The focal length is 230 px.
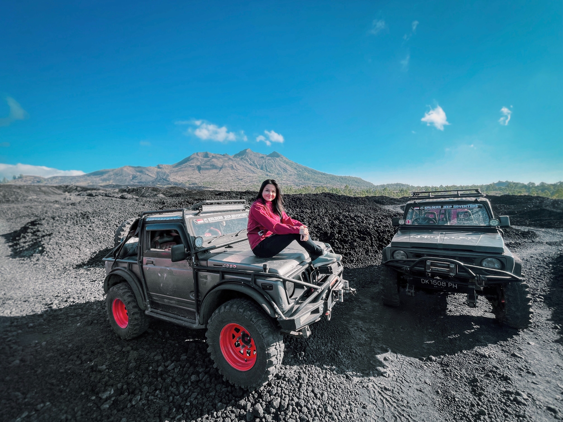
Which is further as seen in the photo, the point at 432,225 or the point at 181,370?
the point at 432,225

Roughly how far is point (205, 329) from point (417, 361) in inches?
127

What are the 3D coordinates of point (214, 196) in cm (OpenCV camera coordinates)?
(-721, -156, 2464)

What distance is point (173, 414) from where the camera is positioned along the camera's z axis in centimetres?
249

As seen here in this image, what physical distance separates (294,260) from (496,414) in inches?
104

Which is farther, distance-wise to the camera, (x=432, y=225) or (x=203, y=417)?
(x=432, y=225)

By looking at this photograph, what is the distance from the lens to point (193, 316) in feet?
10.5

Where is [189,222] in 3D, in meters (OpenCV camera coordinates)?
(-1.32, 0.16, 3.30)

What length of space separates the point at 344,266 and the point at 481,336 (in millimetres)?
3875

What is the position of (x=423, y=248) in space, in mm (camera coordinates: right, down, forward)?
(2557, 682, 4145)

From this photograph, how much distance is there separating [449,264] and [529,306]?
134cm

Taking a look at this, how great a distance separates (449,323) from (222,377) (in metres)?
3.84

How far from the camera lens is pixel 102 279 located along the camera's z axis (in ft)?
22.1

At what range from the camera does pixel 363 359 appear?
10.7 feet

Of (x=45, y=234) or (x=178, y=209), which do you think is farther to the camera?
(x=45, y=234)

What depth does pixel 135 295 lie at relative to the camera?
11.9 ft

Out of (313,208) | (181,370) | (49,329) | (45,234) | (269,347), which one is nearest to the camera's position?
(269,347)

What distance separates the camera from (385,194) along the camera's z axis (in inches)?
2397

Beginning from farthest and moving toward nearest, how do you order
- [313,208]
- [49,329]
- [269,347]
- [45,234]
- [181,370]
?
[313,208], [45,234], [49,329], [181,370], [269,347]

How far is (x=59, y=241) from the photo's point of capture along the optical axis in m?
9.71

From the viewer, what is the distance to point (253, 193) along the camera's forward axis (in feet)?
85.4

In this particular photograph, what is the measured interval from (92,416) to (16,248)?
38.9 ft

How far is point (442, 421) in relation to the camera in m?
2.37
